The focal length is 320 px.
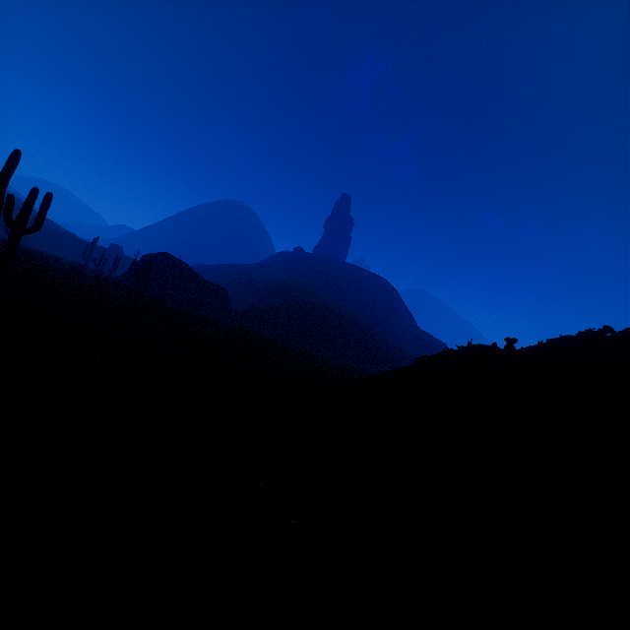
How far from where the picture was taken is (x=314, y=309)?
140 ft

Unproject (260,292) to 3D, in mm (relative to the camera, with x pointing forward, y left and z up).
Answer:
(55500, 9626, 3902)

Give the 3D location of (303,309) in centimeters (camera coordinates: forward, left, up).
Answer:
(4144, 149, 71)

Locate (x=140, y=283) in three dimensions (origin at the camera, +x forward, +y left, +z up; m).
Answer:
(24.25, 13.45, 2.39)

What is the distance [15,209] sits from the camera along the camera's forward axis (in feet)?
214

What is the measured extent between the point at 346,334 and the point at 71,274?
96.5 feet

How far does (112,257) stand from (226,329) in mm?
60723

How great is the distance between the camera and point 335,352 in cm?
3472

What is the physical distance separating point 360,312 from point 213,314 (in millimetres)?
36208

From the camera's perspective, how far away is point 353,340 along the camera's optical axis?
40875 millimetres

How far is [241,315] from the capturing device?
3475 centimetres

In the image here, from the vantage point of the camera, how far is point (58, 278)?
15312 mm

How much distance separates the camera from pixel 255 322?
112 ft

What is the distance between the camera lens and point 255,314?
3584cm

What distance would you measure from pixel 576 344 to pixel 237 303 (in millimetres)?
49621

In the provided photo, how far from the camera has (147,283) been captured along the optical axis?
24297 millimetres
